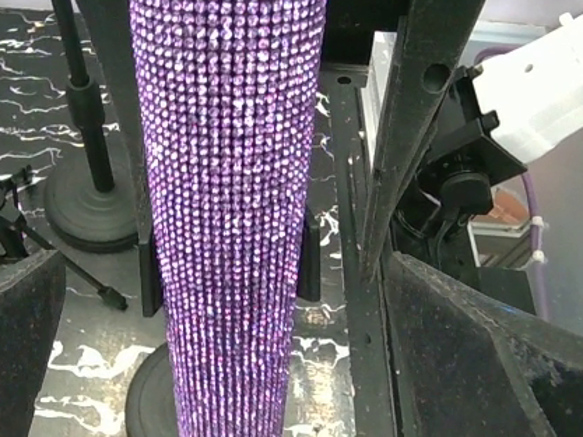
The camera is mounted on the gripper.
**Question:** what is distance of the spot at (362,425) to the camera
(in mm) A rough figure will do.
**Answer:** 424 mm.

**Question:** Estimate the camera's range to the spot at (431,83). (in mm) A rough figure will do.
**Answer:** 183 mm.

**Question:** Work out which of the spot at (421,124) and the spot at (2,239) is closer to the camera.
**Answer:** The spot at (421,124).

**Question:** What's the camera depth reading for the spot at (301,39)? (in mm) A rough figure will do.
**Answer:** 111 mm.

**Question:** Estimate the real-world distance between the spot at (421,124) and the spot at (431,83). (in mm) A rough figure will do.
**Answer:** 14 mm.

**Question:** quick q: the spot at (65,124) under 300 mm from the cam? Yes or no?
**Answer:** No.

**Question:** If I drew a straight line from the spot at (490,178) to the spot at (362,425), how long would it be? (in mm) A rough figure will do.
**Answer:** 206 mm.

